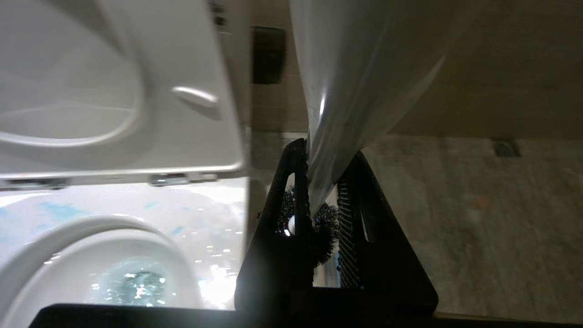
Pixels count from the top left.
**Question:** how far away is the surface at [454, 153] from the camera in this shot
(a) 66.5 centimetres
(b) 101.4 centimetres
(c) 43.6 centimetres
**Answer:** b

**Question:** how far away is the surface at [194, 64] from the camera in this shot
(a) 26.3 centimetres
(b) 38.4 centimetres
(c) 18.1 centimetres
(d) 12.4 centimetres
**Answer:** a

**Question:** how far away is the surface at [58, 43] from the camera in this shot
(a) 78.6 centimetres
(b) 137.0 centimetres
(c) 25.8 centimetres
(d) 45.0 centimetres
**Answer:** c

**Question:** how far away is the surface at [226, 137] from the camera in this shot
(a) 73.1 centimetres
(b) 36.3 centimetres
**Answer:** b

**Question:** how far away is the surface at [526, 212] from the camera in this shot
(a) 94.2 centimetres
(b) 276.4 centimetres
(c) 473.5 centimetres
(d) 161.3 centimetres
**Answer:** a

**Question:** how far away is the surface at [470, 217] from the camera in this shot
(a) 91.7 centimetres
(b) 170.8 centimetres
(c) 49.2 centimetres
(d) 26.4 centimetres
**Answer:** a

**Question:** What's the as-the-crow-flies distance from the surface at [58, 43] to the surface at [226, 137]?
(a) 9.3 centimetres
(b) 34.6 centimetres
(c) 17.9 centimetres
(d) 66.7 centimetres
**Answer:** c

